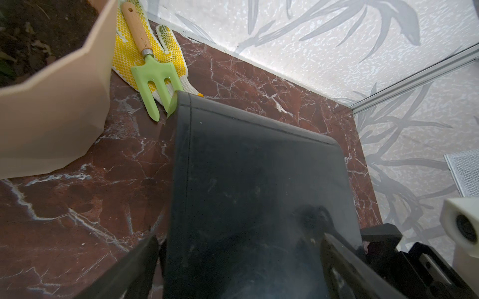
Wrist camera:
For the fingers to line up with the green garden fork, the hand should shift 5.6 inches left.
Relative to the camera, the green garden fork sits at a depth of 11.1 inches.
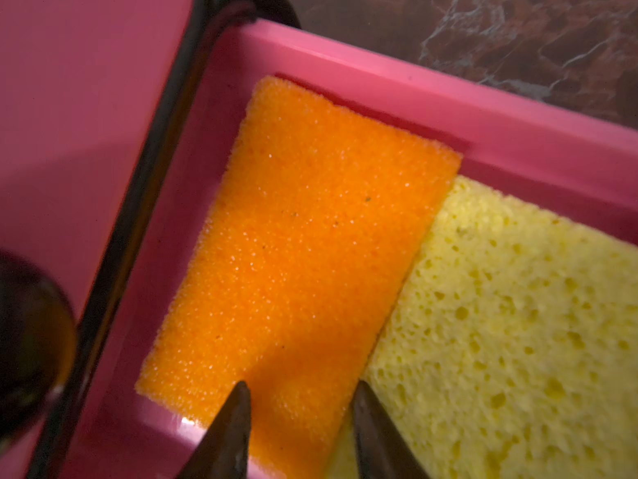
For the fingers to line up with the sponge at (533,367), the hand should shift 2.8 inches right.
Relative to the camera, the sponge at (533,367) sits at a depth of 3.3 inches.
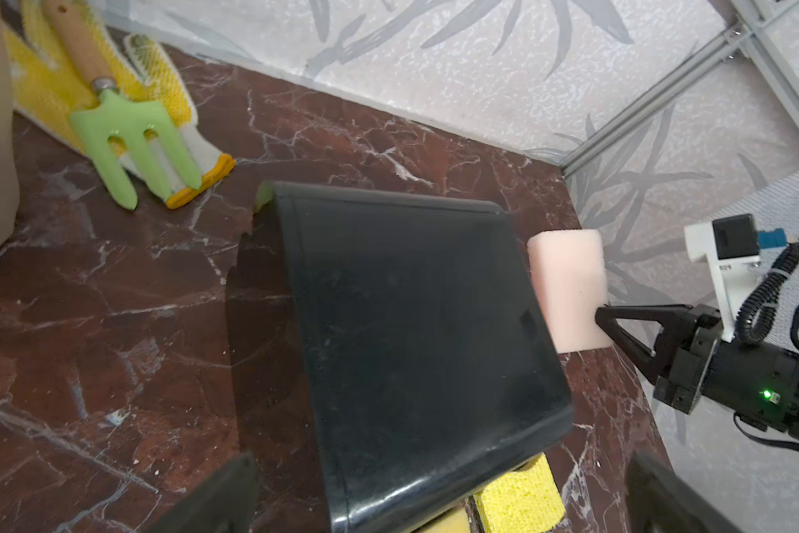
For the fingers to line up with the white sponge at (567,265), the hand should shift 5.1 inches right.
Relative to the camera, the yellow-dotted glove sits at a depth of 12.3 inches.
